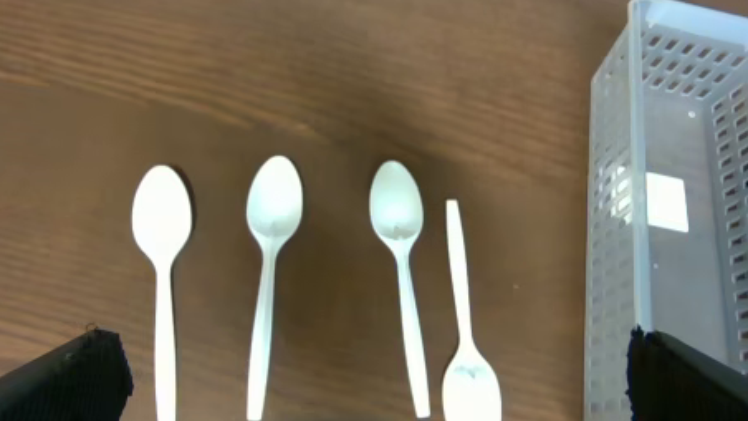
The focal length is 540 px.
### How far laterally do the gripper fingers have to travel to be aligned with the white plastic spoon near column 163, row 201 in millimeters? A rough figure will do. Count right as positive.
-139

### How far in front of the end effector tip, along its axis, is the white plastic spoon near column 163, row 201 in millimeters? A rough figure will do.
241

### Which side would I find the white basket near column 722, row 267 on relative to my fingers, left or right?
right

